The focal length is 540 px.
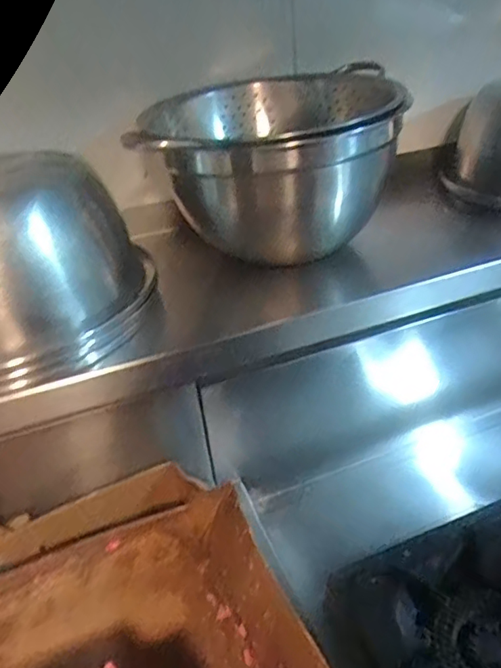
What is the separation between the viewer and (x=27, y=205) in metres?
0.457

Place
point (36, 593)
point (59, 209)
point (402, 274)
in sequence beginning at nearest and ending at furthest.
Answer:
1. point (59, 209)
2. point (36, 593)
3. point (402, 274)

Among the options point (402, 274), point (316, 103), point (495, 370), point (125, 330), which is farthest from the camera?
point (495, 370)

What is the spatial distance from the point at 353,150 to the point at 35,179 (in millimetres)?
285

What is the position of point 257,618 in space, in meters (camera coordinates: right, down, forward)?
(0.008, 0.314, 0.592)

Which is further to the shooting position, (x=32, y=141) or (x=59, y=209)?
(x=32, y=141)

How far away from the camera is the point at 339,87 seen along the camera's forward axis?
0.619 m

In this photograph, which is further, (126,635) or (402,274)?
(402,274)

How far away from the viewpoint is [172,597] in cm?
68.1

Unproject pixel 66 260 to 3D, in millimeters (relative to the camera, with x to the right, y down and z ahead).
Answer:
(-169, -67, 490)

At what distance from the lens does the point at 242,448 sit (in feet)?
2.827

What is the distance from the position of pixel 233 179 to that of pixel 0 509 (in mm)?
603

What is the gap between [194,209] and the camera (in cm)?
55.3

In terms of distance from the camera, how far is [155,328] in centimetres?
55.5

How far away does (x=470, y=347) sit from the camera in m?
1.344

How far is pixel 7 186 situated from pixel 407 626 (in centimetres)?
66.1

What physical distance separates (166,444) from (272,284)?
1.143 ft

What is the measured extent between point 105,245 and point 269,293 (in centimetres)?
19.0

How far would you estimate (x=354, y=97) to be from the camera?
0.608 m

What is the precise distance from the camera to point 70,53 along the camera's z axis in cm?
80.0

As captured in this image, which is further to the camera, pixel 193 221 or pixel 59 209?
pixel 193 221

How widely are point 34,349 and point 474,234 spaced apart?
0.558 meters

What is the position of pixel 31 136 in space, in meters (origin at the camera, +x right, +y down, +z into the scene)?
(-0.366, -0.330, 0.895)
